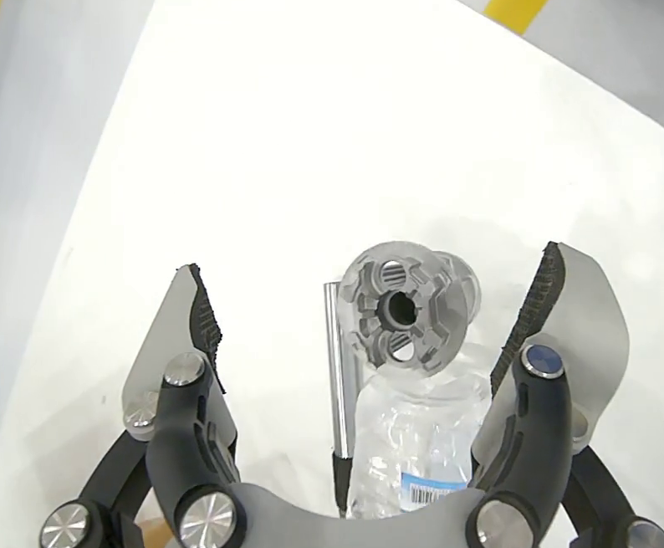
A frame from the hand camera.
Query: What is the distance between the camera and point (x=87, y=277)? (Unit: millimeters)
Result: 416mm.
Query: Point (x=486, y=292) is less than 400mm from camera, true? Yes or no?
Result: Yes.
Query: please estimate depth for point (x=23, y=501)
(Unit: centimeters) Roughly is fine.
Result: 58cm.
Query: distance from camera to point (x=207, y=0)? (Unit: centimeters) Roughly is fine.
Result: 29cm.
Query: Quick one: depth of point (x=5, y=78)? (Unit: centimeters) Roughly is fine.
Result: 193cm.
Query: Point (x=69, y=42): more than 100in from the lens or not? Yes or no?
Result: No.
